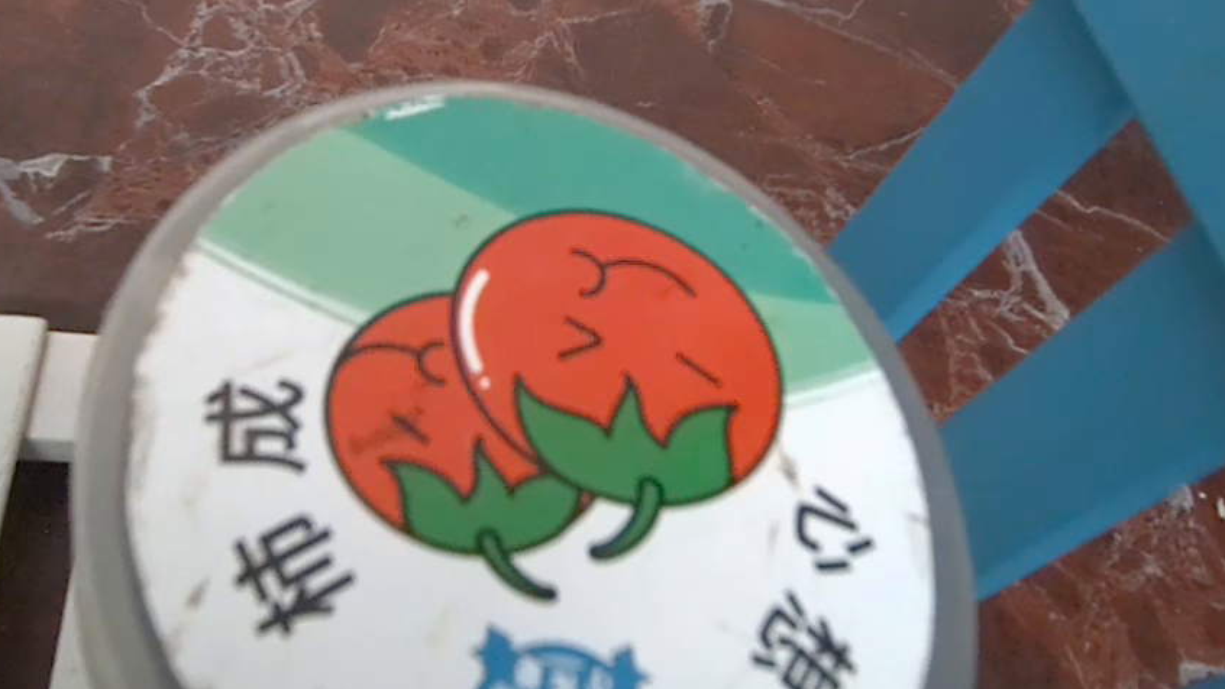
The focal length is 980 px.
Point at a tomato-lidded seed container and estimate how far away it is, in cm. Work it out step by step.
Location: (523, 572)
Edge pixels: (79, 592), (964, 543)
Size in pixels = sqrt((964 - 79)^2 + (592 - 543)^2) = 886 px
Real size: about 7.9 cm
Distance = focal length * real size / size in pixels = 980 * 7.9 / 886 = 8.7 cm
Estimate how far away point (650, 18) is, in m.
0.305
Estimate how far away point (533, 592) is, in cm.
8.0
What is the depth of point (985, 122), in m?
0.139
